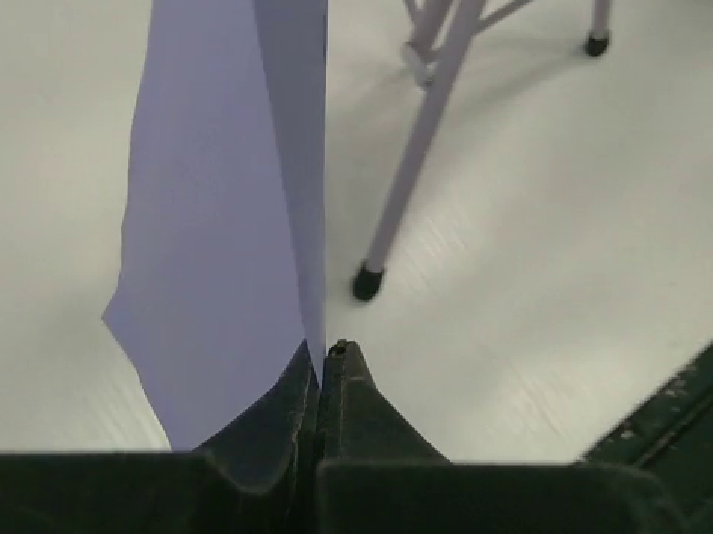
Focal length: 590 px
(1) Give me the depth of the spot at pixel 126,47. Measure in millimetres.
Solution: 441 mm
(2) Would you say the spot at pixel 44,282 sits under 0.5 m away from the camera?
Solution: yes
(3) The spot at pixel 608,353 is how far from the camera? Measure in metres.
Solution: 0.433 m
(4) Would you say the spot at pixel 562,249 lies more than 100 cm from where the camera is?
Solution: no
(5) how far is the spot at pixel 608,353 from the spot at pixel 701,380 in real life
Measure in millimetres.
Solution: 80 mm
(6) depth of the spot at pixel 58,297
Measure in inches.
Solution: 15.0 in
